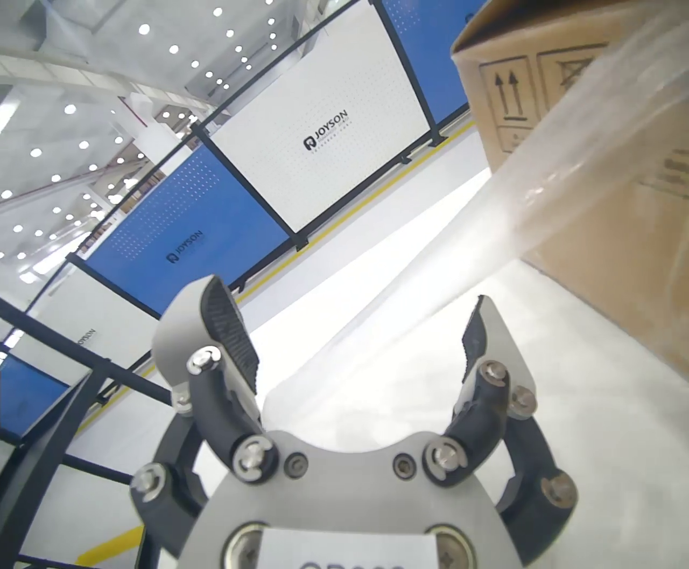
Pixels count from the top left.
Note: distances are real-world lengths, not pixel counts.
Between the point at (243, 308) and the point at (126, 25), the distance is 4.14m.
Of the point at (442, 164) and the point at (566, 422), the camera is farther from the point at (442, 164).
Looking through the camera, the point at (197, 326) is about 0.08m away.
